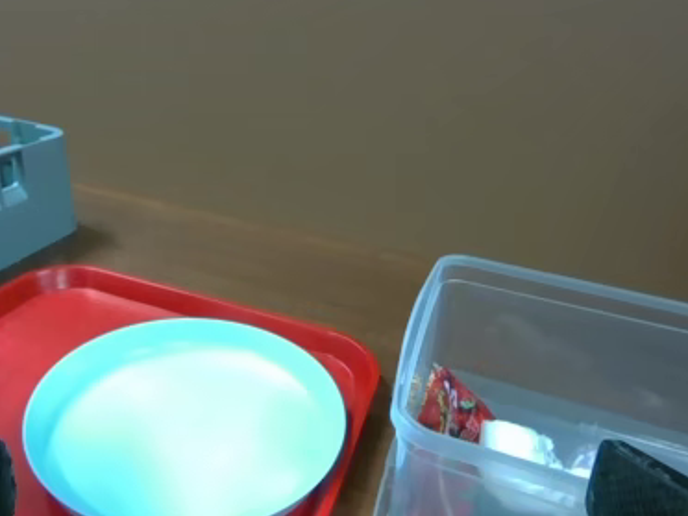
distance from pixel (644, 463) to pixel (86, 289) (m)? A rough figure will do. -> Around 0.48 meters
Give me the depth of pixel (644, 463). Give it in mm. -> Around 86 millimeters
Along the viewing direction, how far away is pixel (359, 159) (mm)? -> Around 597 millimeters
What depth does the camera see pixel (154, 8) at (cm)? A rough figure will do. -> Around 59 centimeters
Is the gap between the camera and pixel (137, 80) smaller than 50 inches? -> Yes
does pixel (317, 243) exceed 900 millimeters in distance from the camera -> No
